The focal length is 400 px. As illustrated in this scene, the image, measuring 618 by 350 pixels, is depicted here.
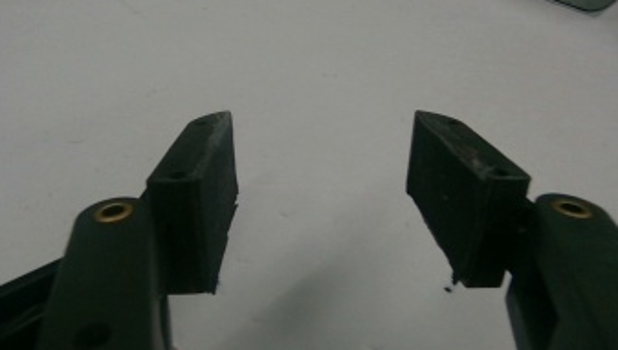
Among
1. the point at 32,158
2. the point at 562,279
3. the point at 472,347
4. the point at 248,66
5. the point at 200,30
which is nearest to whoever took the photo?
the point at 562,279

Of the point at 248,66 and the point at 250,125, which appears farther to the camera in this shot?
the point at 248,66

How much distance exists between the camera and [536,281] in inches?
2.82

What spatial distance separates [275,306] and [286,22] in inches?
7.33

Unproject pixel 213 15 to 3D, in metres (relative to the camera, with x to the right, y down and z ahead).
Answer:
(-0.061, -0.102, 0.251)

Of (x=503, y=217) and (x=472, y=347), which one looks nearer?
(x=503, y=217)

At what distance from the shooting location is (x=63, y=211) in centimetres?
14.4

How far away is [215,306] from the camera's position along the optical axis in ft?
0.406

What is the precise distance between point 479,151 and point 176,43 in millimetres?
193

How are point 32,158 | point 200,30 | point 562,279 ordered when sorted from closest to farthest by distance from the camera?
point 562,279 < point 32,158 < point 200,30

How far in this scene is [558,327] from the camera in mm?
61

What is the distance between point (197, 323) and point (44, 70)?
16.4 cm

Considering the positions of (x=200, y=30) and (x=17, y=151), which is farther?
(x=200, y=30)

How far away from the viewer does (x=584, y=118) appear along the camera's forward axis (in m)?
0.200

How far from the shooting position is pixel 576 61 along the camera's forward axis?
0.779 ft

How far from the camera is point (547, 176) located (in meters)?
0.171

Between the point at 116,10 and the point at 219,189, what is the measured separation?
21.7cm

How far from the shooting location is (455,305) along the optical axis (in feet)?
0.425

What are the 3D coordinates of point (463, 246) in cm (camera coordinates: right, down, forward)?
(3.2, 1.5, 8.4)

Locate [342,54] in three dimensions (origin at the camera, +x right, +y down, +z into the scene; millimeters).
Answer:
(19, -70, 228)

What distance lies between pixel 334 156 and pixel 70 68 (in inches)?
5.78

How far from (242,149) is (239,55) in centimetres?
7.5

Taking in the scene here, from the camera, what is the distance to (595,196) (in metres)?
0.164
